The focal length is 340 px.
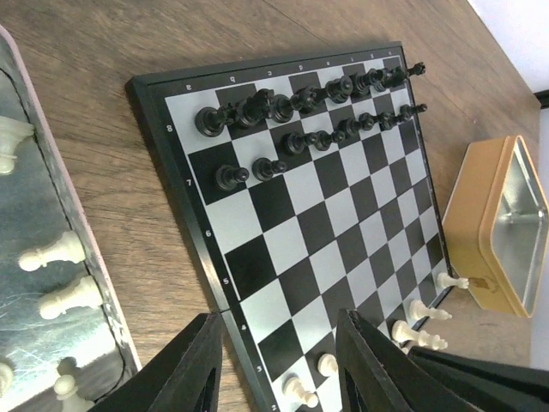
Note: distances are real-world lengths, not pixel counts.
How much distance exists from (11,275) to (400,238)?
295 mm

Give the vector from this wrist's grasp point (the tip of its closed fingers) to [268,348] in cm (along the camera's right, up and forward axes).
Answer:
(-0.7, -5.8, 12.9)

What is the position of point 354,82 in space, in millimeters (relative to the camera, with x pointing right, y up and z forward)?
(63, 103, 275)

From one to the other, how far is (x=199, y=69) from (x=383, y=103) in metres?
0.19

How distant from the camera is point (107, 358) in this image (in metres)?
0.18

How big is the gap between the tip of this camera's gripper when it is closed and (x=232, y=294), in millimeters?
119

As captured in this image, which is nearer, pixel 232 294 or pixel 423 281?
pixel 232 294

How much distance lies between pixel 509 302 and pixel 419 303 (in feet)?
0.61

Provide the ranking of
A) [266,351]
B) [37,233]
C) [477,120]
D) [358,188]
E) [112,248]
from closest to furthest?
[37,233]
[112,248]
[266,351]
[358,188]
[477,120]

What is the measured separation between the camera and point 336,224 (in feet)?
0.88

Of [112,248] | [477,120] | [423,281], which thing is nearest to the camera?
[112,248]

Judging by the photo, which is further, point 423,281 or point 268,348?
point 423,281

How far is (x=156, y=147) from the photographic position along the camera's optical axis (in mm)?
183

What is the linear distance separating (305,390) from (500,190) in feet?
1.06

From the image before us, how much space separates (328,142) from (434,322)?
0.911ft

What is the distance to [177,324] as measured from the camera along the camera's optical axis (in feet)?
0.66

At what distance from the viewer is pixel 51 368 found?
160 mm

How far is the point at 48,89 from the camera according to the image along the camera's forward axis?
0.17 metres

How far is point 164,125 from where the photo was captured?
18.4cm

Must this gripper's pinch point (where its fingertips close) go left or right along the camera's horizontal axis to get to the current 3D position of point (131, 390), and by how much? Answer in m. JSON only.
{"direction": "left", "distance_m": 0.026}

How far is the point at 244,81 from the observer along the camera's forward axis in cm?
21.8

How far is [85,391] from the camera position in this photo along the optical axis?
17.0 cm

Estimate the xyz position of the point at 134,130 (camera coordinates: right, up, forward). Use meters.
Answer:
(-0.082, 0.045, 0.190)

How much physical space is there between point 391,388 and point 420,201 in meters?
0.32

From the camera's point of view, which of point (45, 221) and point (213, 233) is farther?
point (213, 233)

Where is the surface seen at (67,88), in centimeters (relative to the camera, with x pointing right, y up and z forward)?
(-10.8, 6.1, 17.0)

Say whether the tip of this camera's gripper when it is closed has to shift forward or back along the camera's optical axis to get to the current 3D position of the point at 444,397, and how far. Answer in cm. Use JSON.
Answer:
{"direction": "back", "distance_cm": 4.2}
